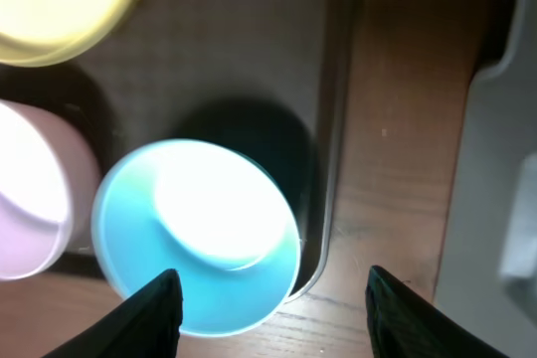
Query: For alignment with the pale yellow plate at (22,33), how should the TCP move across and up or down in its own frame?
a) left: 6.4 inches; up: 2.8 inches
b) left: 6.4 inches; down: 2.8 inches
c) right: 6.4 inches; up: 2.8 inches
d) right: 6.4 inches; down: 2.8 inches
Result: a) left: 6.4 inches; up: 2.8 inches
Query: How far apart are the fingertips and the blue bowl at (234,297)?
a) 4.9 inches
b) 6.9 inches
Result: a) 4.9 inches
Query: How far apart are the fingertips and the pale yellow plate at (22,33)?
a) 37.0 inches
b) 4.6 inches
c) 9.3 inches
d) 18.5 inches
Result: c) 9.3 inches
